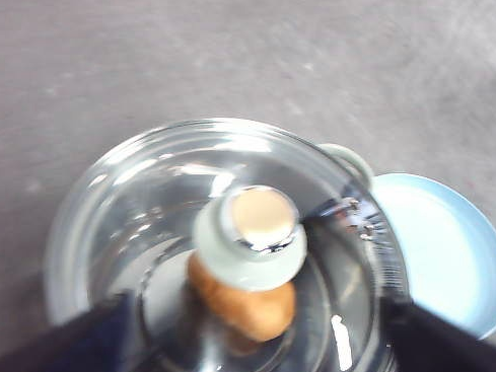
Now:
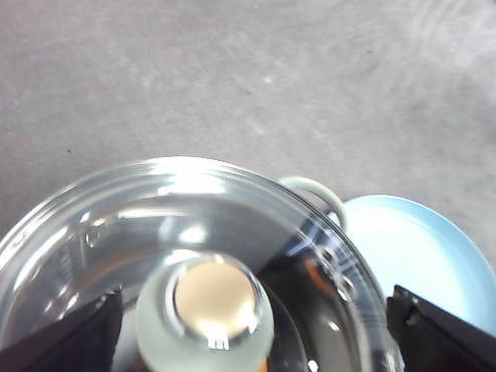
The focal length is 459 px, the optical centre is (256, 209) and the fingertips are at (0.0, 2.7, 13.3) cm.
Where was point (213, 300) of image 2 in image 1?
[260, 217]
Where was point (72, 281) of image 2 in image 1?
[137, 217]
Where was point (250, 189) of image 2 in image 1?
[291, 150]
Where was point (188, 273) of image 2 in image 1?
[242, 193]
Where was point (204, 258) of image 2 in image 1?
[255, 186]
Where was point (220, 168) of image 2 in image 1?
[267, 130]
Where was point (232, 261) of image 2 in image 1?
[277, 190]
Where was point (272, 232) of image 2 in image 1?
[308, 189]
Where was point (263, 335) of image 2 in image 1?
[297, 252]
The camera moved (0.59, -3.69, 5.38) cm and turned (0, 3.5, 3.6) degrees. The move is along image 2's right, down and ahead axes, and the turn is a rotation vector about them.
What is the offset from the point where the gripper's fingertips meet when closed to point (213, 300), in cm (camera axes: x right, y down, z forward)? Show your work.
In image 1: (260, 217)
Lens distortion: small
Corrected for the turn = (260, 217) rotated by (0, -3.5, -3.6) degrees = (232, 218)
Disparity in y = 218 - 300 = -82 px
Pixels from centre = 218 - 209 = 9 px
Depth = (focal length * move down - pixels from centre * move ahead) / disparity = (459 * (-3.69) - 9 * 5.38) / (-82) = (-1693.71 - 48.42) / (-82) = -1742.13 / (-82) = 21.2 cm
Right of the camera = (x - centre x) * depth / focal length = (213 - 256) * 21.2 / 459 = -2.0 cm
Down from the camera = (y - centre y) * depth / focal length = (300 - 209) * 21.2 / 459 = 4.2 cm
From the fingertips = (right, down, depth) - fingertips = (-2.0, 4.2, 21.2) - (0.0, 2.7, 13.3) = (-2.0, 1.5, 7.9) cm
Would the fingertips close on that exact spot? no
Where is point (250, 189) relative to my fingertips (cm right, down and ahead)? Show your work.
In image 1: (291, 150)
Lens distortion: small
Corrected for the turn = (291, 150) rotated by (0, -3.5, -3.6) degrees = (259, 149)
Disparity in y = 149 - 189 = -40 px
Pixels from centre = 149 - 209 = -60 px
Depth = (focal length * move down - pixels from centre * move ahead) / disparity = (459 * (-3.69) - (-60) * 5.38) / (-40) = (-1693.71 - (-322.8)) / (-40) = -1370.91 / (-40) = 34.3 cm
Right of the camera = (x - centre x) * depth / focal length = (250 - 256) * 34.3 / 459 = -0.4 cm
Down from the camera = (y - centre y) * depth / focal length = (189 - 209) * 34.3 / 459 = -1.5 cm
From the fingertips = (right, down, depth) - fingertips = (-0.4, -1.5, 34.3) - (0.0, 2.7, 13.3) = (-0.4, -4.2, 21.0) cm
Would the fingertips close on that exact spot? no
